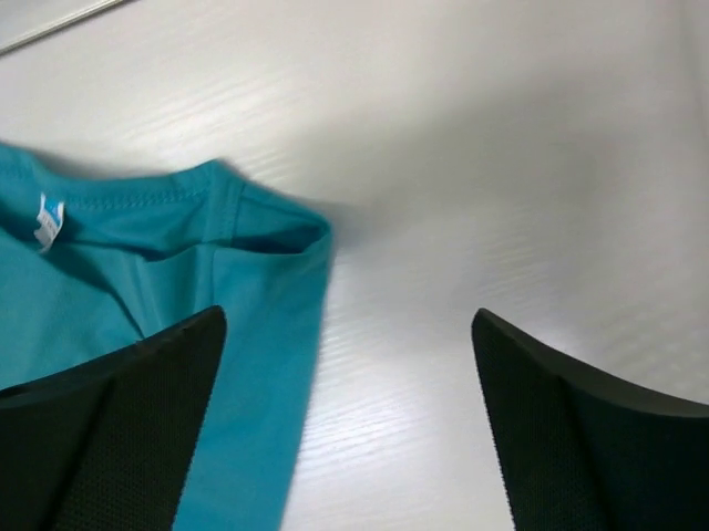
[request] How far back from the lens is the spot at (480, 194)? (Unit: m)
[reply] 0.197 m or so.
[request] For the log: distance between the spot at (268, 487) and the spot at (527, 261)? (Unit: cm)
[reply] About 17.7 cm.
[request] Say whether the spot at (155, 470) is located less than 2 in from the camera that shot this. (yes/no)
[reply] no
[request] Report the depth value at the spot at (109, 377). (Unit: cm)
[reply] Depth: 8.6 cm.
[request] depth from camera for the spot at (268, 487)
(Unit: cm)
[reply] About 22.9 cm.
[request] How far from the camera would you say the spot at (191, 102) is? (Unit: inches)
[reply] 7.7 in from the camera.
